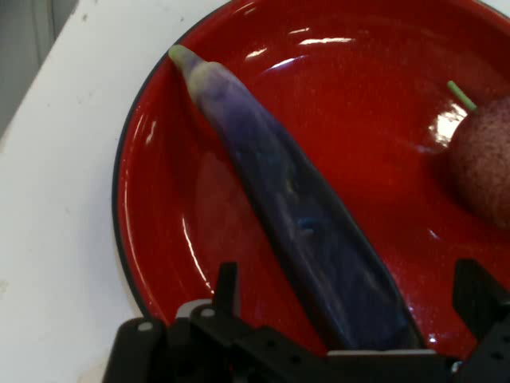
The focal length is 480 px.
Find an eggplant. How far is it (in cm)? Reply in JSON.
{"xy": [278, 175], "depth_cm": 21.9}
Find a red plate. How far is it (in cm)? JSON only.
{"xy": [358, 95], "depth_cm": 28.3}
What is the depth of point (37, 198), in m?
0.277
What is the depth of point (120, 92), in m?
0.298
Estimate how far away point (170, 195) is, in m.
0.261
